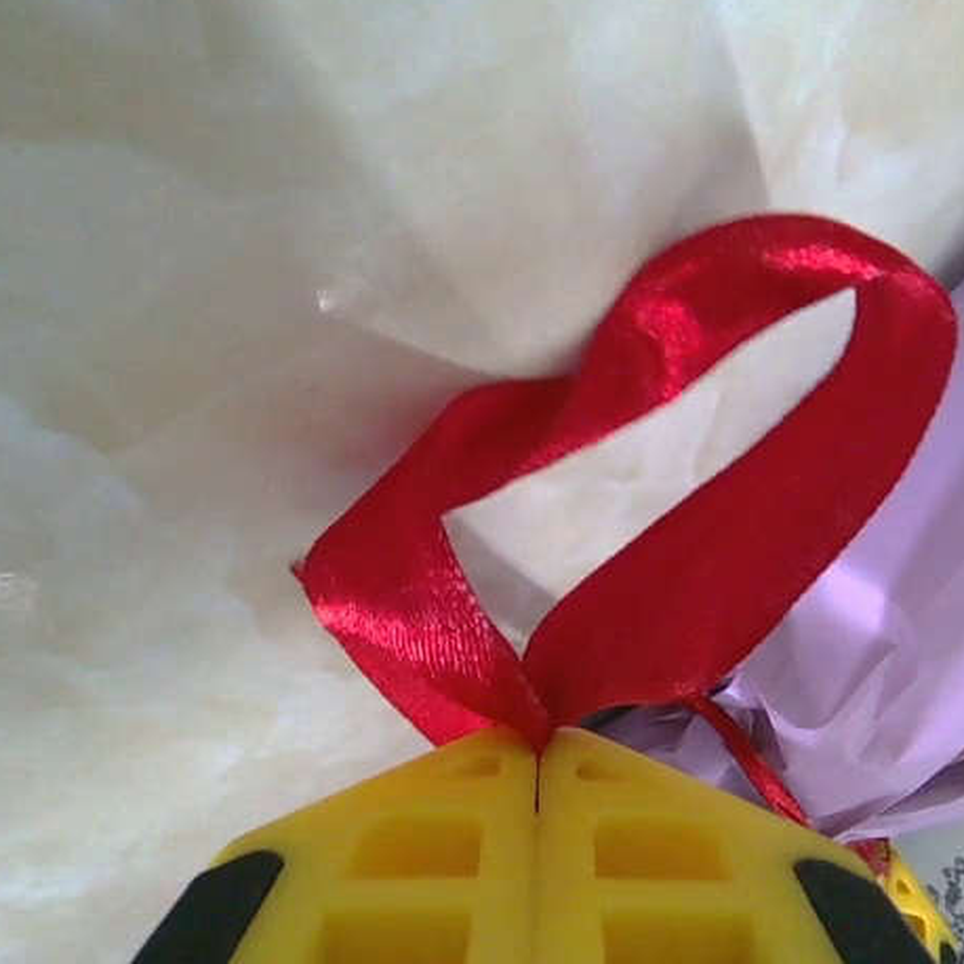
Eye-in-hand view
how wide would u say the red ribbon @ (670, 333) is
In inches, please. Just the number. 1.7
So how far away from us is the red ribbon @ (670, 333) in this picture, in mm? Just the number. 108
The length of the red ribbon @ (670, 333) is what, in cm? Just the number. 8.7
